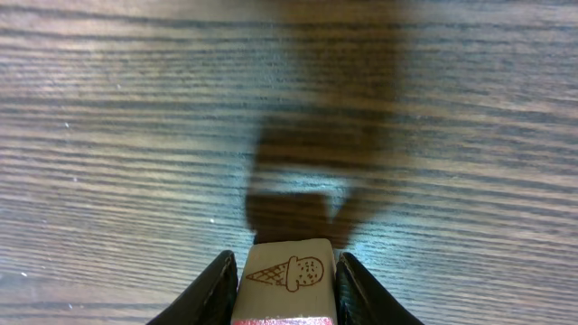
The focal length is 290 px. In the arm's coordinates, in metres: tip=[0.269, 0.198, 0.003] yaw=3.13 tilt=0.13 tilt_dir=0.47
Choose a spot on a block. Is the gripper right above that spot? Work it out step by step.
Block: at (285, 296)
Spot straight below the gripper: (285, 268)
Offset right in the picture ≈ 0.002 m
Offset up in the picture ≈ 0.004 m
Picture right, in the arm's axes = (cos(yaw), sin(yaw)) = (cos(3.13), sin(3.13)) = (-1.000, 0.012)
Picture up, in the arm's axes = (-sin(yaw), cos(yaw)) = (-0.012, -1.000)
Move = offset right × picture right + offset up × picture up = 0.002 × (-1.000, 0.012) + 0.004 × (-0.012, -1.000) = (-0.002, -0.004) m
Goal = tip + move = (0.269, 0.198) + (-0.002, -0.004) = (0.267, 0.194) m
Distance to move = √((-0.002)² + (-0.004)²) = 0.004 m
Lined up (within 0.02 m)? 0.004 < 0.02, so yes
